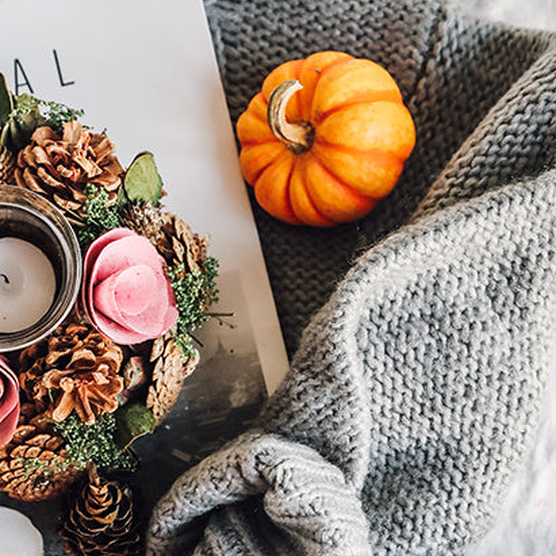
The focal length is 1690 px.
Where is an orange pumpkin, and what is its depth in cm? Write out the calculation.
Location: (325, 140)
Opposite edges: (259, 203), (390, 76)
Apparent size = sqrt((390 - 259)^2 + (203 - 76)^2) = 182 px
Actual size: about 7.3 cm
Distance from the camera = focal length * actual size / apparent size = 1690 * 7.3 / 182 = 67.8 cm
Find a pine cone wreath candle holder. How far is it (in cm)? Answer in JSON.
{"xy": [19, 336], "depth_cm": 61.3}
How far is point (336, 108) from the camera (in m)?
0.67
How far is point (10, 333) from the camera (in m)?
0.62
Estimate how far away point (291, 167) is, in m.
0.68
